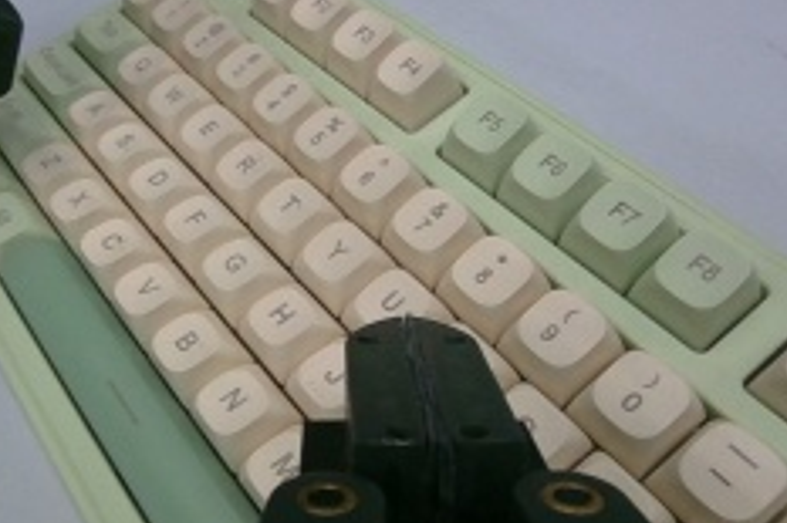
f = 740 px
**What's the minimum gripper opening that fits around the green function key at 596,207? (Unit: cm)**
It's about 1.9 cm across.

